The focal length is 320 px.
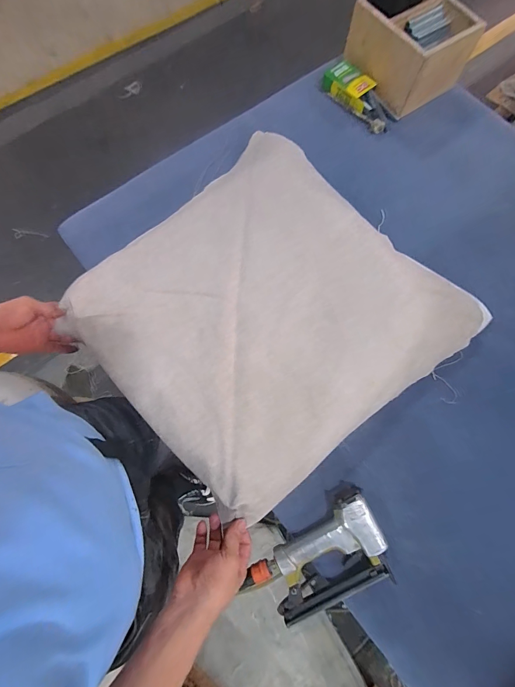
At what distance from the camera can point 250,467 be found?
1.551ft

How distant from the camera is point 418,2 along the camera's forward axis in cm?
71.2

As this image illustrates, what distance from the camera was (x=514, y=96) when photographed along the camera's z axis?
1.629m

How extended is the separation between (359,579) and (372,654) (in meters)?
0.931

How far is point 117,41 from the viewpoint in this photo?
1.984 m

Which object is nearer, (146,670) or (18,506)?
(18,506)

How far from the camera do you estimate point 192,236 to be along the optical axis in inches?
23.41

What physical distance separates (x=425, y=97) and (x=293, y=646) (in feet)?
5.506

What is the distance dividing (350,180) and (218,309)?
1.445ft

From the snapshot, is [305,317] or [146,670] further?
[305,317]

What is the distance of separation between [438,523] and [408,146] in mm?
787

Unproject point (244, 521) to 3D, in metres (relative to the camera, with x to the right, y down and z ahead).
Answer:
(-0.020, 0.278, 0.507)

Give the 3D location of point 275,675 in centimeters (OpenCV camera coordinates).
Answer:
(6.0, 111.8, 109.3)

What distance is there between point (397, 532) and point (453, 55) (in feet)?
3.163

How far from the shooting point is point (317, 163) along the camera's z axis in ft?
2.400

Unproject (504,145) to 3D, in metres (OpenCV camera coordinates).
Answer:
(0.577, -0.462, 0.759)

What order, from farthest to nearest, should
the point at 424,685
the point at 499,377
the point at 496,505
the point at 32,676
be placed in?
the point at 499,377 → the point at 496,505 → the point at 424,685 → the point at 32,676

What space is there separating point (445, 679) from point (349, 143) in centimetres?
99.3

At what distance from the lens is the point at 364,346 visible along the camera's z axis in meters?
0.523

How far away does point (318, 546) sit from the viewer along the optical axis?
1.656 ft

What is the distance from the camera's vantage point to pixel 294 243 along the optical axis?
59.4 centimetres

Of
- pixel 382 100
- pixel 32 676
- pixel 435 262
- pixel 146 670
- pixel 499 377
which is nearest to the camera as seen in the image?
pixel 32 676
